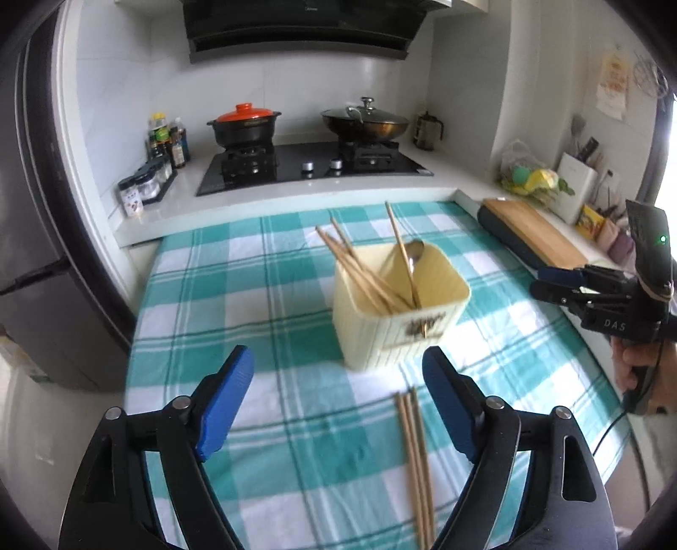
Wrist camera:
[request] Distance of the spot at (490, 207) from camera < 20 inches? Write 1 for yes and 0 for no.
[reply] 0
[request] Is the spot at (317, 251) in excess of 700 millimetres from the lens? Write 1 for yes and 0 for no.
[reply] 0
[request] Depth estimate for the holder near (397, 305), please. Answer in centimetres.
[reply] 37.1 centimetres.
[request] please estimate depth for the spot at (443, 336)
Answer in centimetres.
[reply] 34.8 centimetres.
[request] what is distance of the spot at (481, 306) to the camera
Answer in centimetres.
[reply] 45.7 centimetres.
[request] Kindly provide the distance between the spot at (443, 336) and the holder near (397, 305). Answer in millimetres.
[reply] 82 millimetres.
